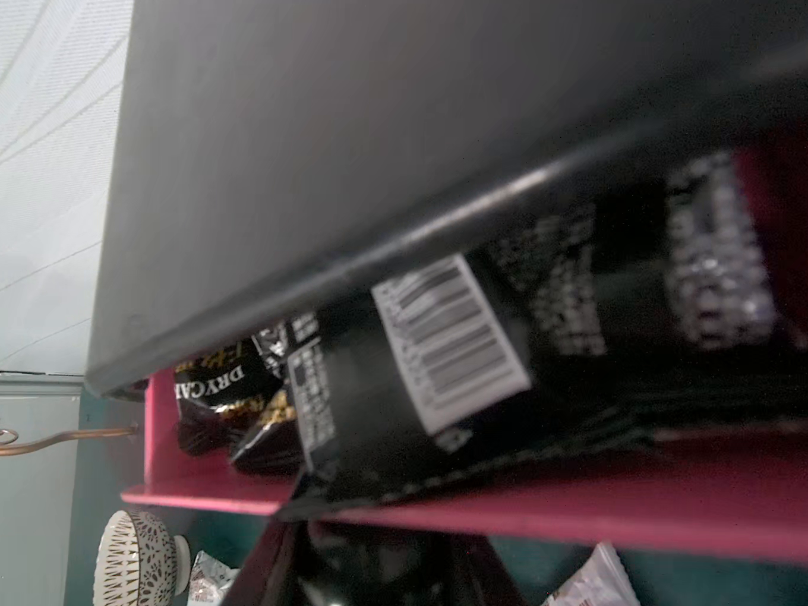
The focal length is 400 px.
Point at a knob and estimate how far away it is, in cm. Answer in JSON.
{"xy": [360, 601], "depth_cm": 6.9}
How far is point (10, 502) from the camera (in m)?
0.639
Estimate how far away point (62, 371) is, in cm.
70.8
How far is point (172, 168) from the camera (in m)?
0.101
